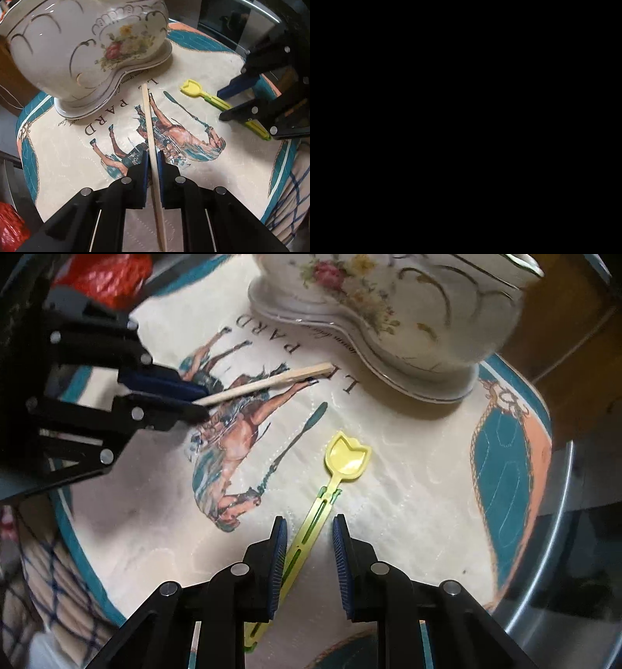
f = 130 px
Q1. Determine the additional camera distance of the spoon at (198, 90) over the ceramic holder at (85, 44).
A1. 8.2 cm

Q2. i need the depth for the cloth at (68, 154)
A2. 12.8 cm

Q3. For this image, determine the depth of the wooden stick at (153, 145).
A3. 13.0 cm

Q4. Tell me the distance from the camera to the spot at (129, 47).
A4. 11.3 cm

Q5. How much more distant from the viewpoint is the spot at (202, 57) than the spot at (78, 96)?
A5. 6.9 cm

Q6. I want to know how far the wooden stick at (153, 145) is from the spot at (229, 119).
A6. 9.1 cm

